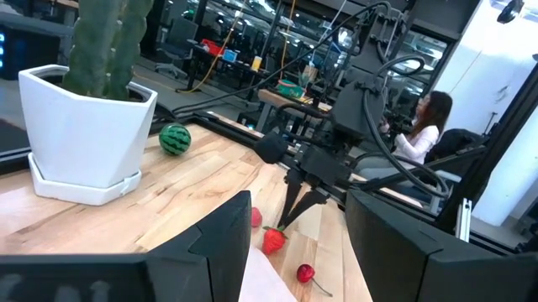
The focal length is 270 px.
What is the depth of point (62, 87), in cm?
31.5
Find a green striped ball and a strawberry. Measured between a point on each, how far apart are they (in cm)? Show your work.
Green striped ball: at (174, 135), depth ≈ 52.8 cm
Strawberry: at (275, 238), depth ≈ 38.0 cm
Gap across the image ≈ 24.8 cm
Depth gap = 52.8 - 38.0 = 14.8 cm
Total distance = √(gap across the image² + depth gap²) = √(24.8² + 14.8²) = 28.9 cm
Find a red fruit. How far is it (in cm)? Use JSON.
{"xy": [258, 222], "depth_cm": 42.9}
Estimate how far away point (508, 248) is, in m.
0.71
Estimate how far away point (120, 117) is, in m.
0.31
